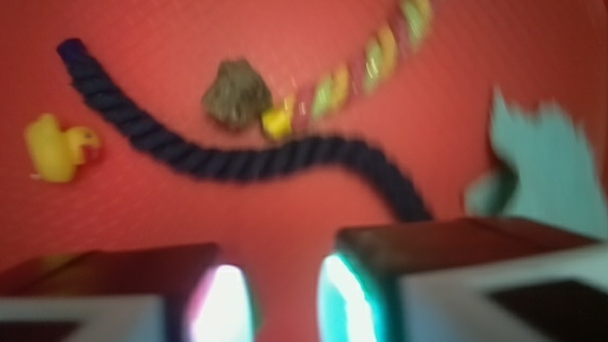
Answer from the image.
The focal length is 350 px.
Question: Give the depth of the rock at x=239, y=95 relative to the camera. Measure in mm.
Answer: Approximately 168mm.

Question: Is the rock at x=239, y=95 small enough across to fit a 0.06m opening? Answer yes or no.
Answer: Yes.

